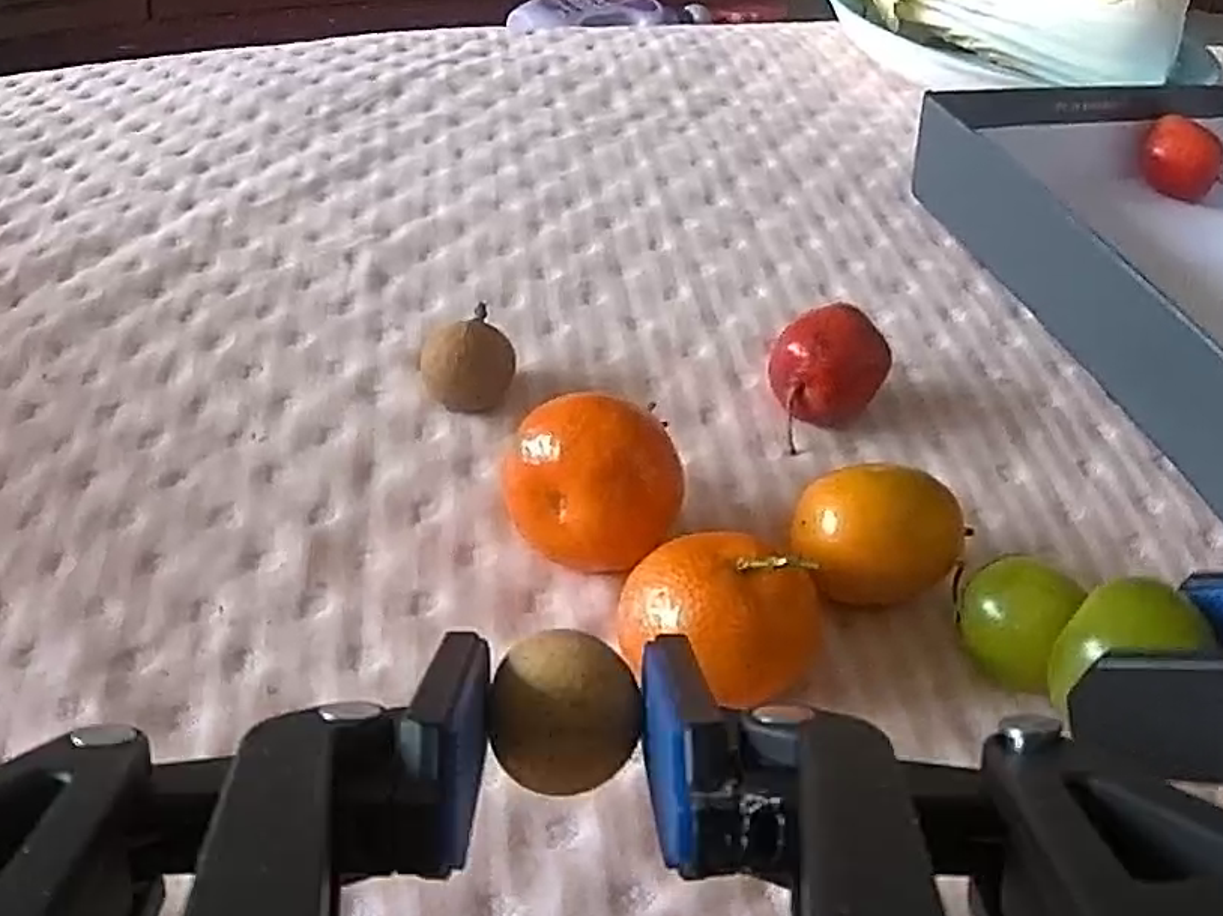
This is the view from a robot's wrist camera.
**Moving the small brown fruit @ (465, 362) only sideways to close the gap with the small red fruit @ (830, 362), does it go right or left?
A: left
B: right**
B

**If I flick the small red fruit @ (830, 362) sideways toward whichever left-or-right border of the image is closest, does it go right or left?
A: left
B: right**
B

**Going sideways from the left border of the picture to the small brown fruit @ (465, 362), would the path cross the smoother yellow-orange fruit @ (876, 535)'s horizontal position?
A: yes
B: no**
B

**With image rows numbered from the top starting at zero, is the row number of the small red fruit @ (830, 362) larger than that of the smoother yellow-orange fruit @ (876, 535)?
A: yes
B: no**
B

